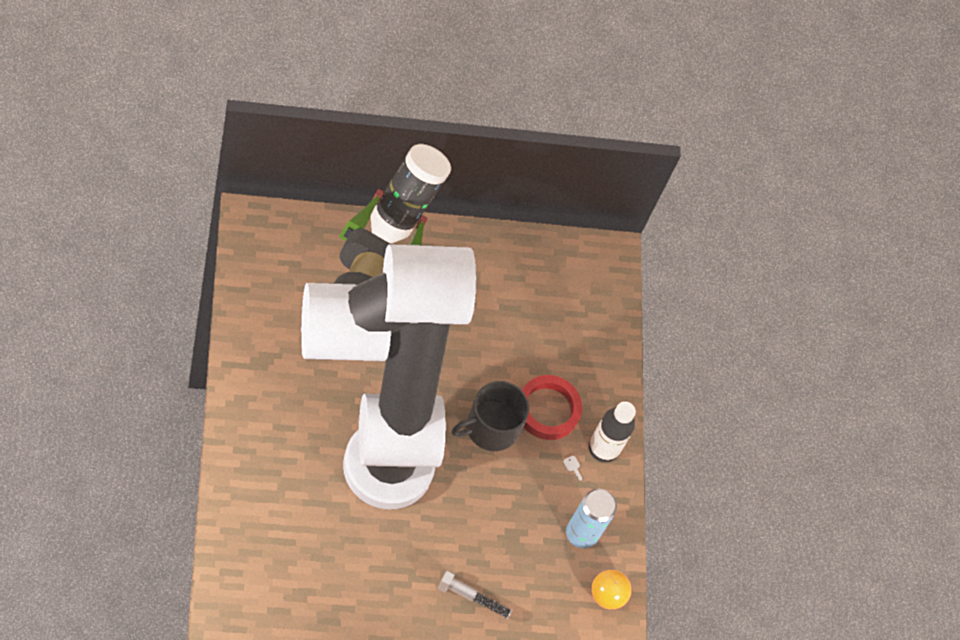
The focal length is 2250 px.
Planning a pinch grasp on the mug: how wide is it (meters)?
0.09m.
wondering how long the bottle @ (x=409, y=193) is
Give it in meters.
0.16m.
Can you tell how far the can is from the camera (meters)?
3.42m.
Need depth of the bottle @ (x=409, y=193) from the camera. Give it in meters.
3.44m.
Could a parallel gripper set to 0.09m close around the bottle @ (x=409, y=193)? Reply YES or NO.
YES.
